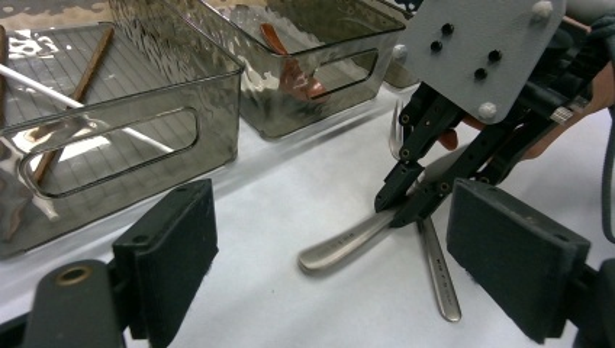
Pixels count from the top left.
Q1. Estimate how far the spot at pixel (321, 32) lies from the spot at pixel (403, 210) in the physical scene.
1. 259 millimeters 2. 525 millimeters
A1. 1

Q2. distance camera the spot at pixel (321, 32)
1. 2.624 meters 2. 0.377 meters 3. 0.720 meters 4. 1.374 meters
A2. 2

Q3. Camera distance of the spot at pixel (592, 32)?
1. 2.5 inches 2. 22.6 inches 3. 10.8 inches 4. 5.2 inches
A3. 4

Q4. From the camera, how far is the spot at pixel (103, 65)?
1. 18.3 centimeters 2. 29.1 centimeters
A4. 2

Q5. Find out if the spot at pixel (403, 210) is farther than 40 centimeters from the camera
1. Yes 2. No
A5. 2

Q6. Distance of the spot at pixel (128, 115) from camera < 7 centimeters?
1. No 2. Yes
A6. 1

